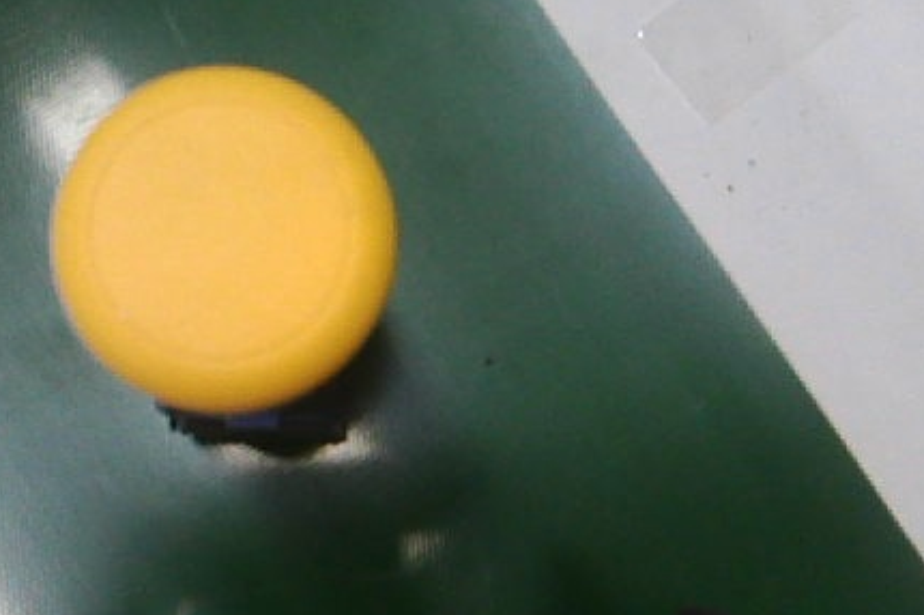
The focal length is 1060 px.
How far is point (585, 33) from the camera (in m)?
0.264
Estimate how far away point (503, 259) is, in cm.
18.6
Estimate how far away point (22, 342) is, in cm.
18.2
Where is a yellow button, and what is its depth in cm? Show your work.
Location: (226, 218)
Edges: (82, 148), (371, 331)
Size in pixels = sqrt((371 - 82)^2 + (331 - 148)^2) = 342 px
True size: about 3.6 cm
Distance from the camera = focal length * true size / size in pixels = 1060 * 3.6 / 342 = 11.2 cm
